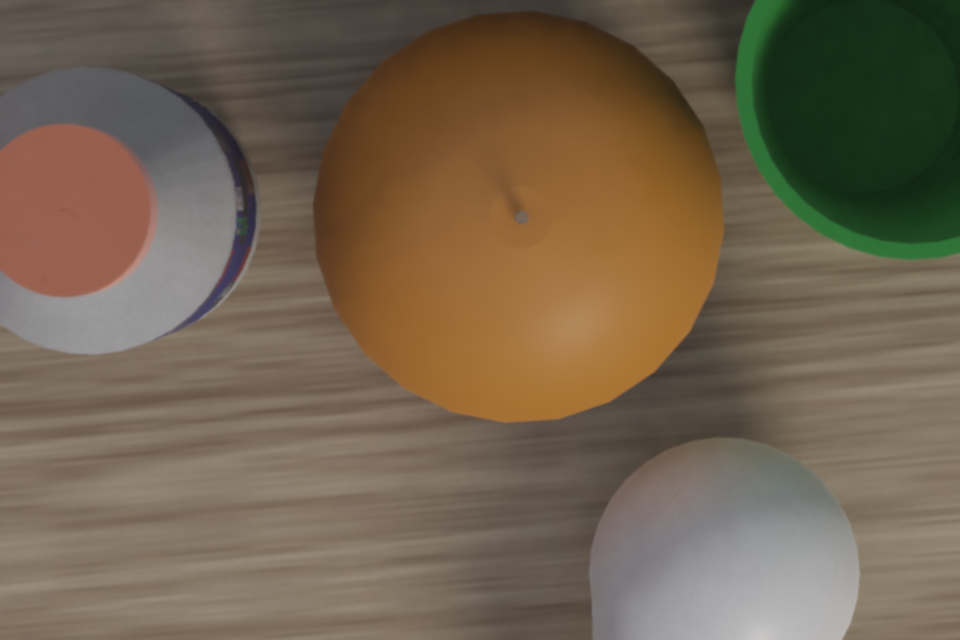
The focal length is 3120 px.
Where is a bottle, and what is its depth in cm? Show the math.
Position in the image: (117, 210)
Opposite edges: (130, 73), (130, 347)
Size in the image = 347 - 73 = 274 px
Physical size ~ 5.0 cm
Depth = focal length * physical size / size in the image = 3120 * 5.0 / 274 = 56.9 cm
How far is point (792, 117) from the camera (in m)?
0.649
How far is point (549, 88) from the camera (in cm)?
58.4
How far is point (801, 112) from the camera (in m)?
0.649
